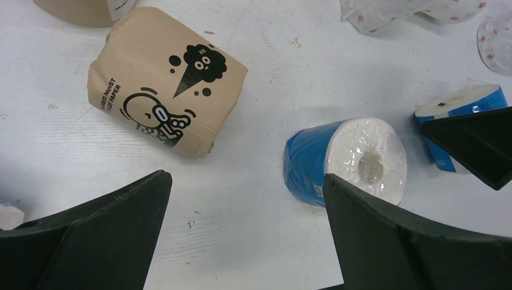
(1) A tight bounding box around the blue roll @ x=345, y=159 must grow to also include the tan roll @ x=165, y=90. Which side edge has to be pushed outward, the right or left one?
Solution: left
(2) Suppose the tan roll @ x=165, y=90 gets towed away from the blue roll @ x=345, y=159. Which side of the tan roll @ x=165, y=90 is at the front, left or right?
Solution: left
